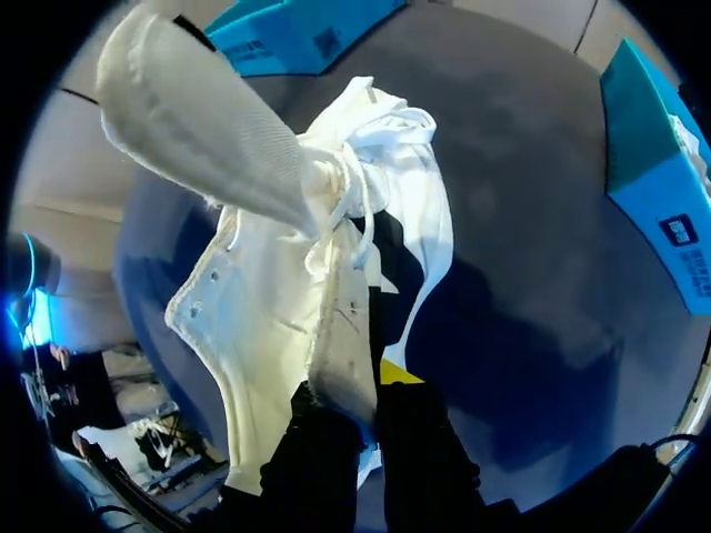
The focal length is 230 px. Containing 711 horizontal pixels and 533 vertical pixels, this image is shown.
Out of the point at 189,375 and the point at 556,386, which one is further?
the point at 189,375

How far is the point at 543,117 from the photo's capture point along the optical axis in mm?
176

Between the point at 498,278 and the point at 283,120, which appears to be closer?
the point at 498,278

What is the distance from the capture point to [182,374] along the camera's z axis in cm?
28.6

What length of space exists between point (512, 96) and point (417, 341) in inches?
12.23

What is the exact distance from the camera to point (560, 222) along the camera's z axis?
0.175m

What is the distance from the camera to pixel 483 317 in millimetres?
192

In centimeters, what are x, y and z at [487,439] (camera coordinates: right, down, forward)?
(12.5, 17.9, 18.2)

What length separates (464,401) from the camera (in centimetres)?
19.1

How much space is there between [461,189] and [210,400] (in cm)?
44.9

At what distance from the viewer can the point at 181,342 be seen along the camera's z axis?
28.5 cm

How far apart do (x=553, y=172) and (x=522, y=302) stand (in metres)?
0.146

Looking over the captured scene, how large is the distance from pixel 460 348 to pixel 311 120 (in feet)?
1.005

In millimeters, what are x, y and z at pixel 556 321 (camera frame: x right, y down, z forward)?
(182, 48, 174)

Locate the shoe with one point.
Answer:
[278,300]

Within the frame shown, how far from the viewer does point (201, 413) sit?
0.902ft

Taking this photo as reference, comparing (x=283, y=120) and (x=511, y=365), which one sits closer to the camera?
(x=511, y=365)

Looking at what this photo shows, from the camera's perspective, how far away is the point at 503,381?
18.3cm
